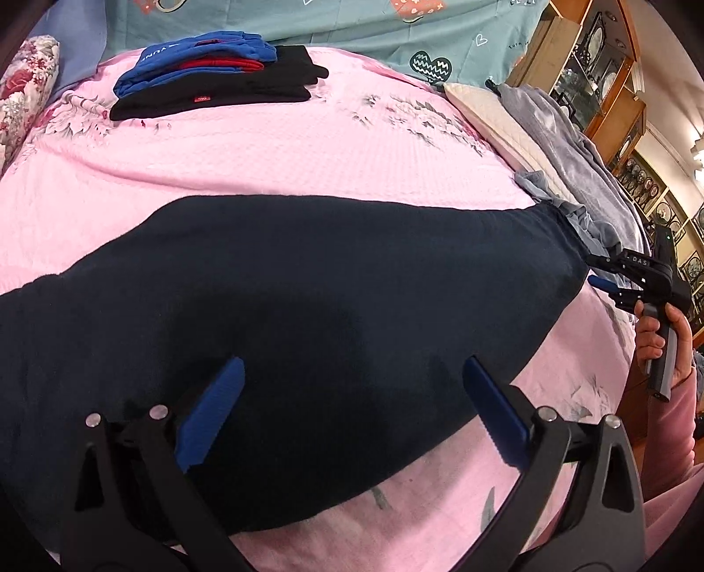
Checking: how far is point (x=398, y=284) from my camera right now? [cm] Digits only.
15.8
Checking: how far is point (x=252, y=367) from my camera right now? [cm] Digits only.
10.7
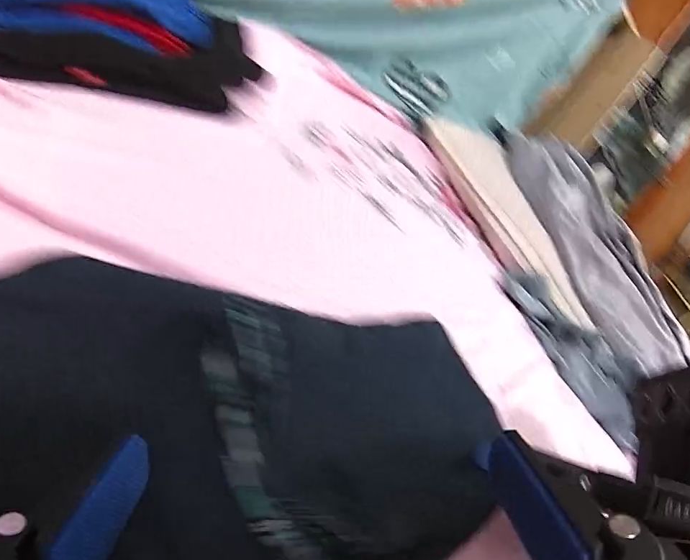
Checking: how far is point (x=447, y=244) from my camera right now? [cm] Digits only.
56.8
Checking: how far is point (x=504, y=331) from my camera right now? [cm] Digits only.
49.3
